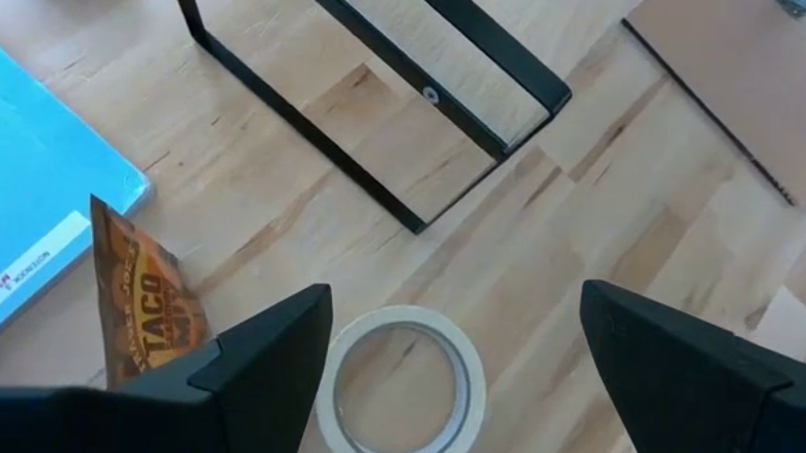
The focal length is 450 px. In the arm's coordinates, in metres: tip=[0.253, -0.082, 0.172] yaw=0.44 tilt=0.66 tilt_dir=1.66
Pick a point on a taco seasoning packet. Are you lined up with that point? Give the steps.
Taco seasoning packet: pixel (153, 321)
Where the gripper would land if it went straight down: (355, 329)
Gap right in the image ≈ -0.095 m
Gap up in the image ≈ 0.000 m
Image right, in the arm's axes = (cos(yaw), sin(yaw)) = (cos(0.44), sin(0.44)) = (0.905, 0.426)
Image up, in the arm's axes = (-sin(yaw), cos(yaw)) = (-0.426, 0.905)
Move = gap right * image right + gap up * image up = -0.095 * (0.905, 0.426) + 0.000 * (-0.426, 0.905) = (-0.086, -0.040) m
Goal = tip + move = (0.253, -0.082) + (-0.086, -0.040) = (0.167, -0.122) m
Distance to move = sqrt((-0.086)^2 + (-0.040)^2) = 0.095 m
Lined up (within 0.02 m)? 0.095 >= 0.02, so no
